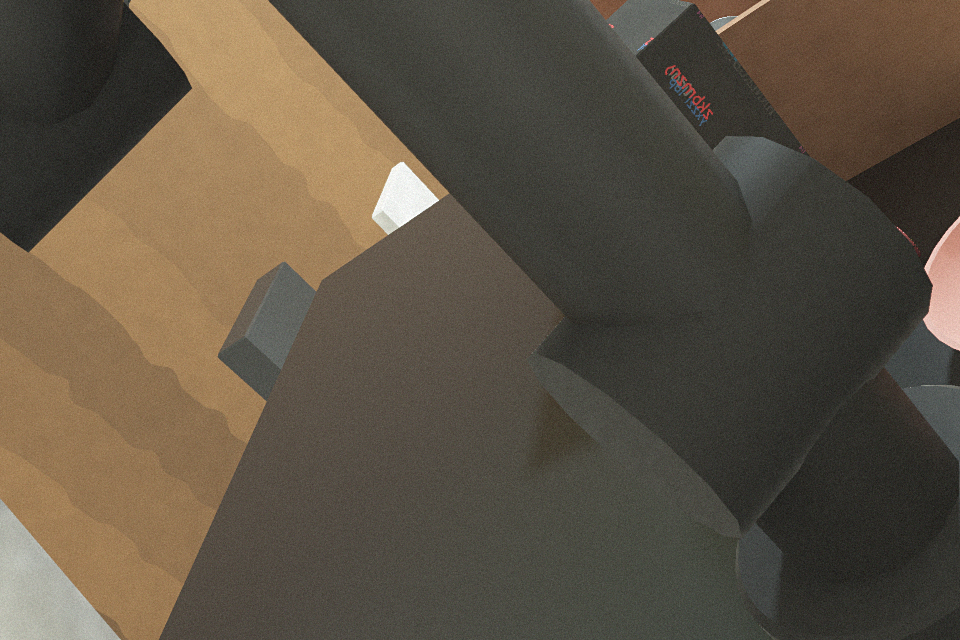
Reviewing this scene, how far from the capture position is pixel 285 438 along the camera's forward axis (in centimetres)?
103.0

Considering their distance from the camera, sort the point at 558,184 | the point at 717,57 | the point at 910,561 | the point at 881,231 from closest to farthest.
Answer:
the point at 558,184 < the point at 881,231 < the point at 910,561 < the point at 717,57

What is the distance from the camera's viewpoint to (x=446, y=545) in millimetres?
718

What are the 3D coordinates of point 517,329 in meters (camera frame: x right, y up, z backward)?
(0.027, -0.007, -0.865)

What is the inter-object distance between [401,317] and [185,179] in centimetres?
207.9

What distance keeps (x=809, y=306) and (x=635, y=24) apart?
264 mm

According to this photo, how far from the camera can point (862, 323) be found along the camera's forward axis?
1.251ft

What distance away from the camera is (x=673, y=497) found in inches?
16.94

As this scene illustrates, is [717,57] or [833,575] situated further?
[717,57]

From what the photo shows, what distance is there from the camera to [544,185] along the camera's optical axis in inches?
13.90

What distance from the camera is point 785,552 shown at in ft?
1.471

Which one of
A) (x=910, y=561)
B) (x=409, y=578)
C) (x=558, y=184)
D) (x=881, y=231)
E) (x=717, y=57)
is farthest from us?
(x=409, y=578)

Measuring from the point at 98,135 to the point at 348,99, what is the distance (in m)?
2.634

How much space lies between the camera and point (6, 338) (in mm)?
2907

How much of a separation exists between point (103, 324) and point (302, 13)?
2788 millimetres

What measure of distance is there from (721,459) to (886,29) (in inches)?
14.51

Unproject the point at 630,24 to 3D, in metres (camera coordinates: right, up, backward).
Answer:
(0.076, 0.149, -0.599)

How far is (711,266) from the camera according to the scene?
0.370 meters

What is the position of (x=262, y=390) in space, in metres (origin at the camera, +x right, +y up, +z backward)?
(-0.424, -0.137, -2.322)

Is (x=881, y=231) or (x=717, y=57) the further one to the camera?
(x=717, y=57)

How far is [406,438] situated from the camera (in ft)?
2.832

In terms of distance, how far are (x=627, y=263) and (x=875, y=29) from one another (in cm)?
35.3
